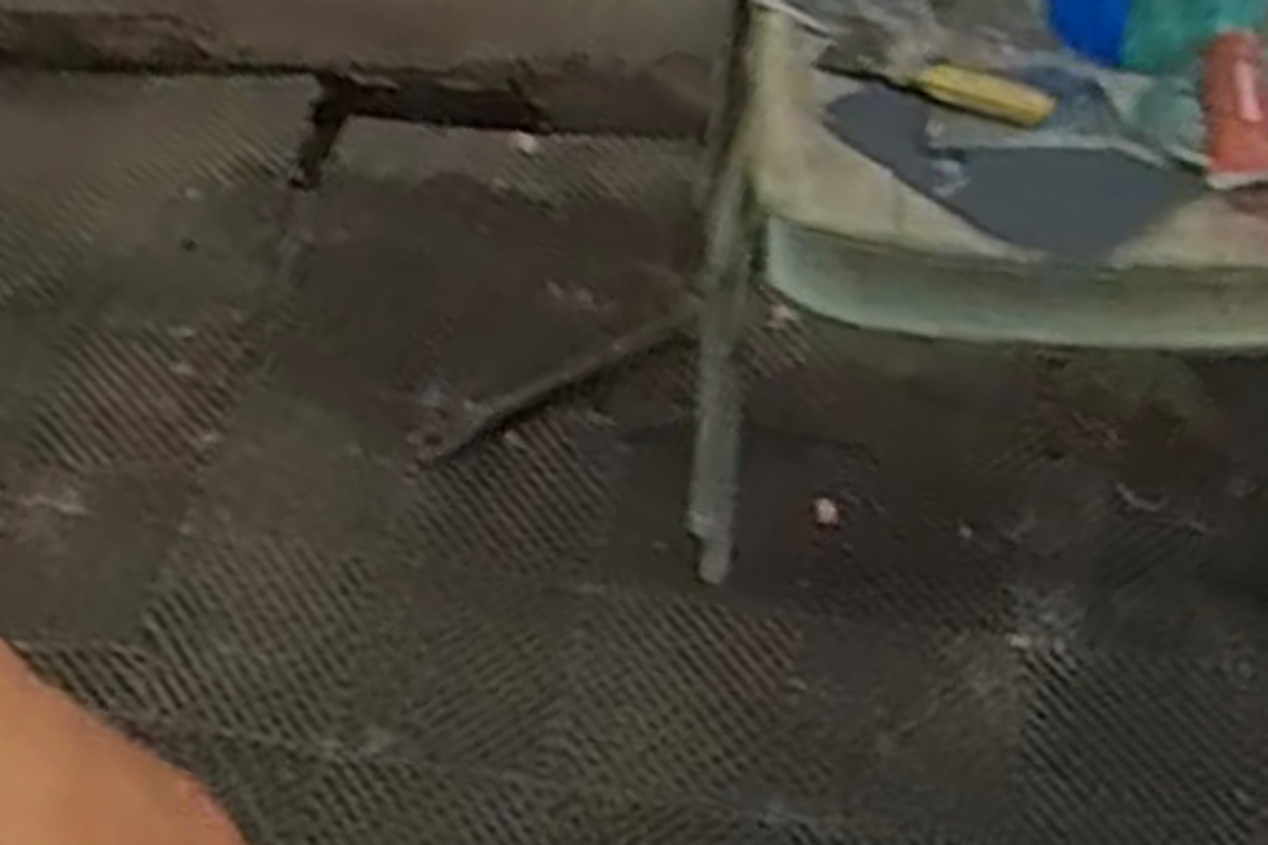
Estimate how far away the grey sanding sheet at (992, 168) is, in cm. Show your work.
Edges: (824, 107), (1175, 209)
Real span: about 24.6 cm
Span in the image = sqrt((1175 - 824)^2 + (209 - 107)^2) = 366 px
Focal length: about 1560 px
Depth = focal length * real span / span in the image = 1560 * 24.6 / 366 = 104.9 cm
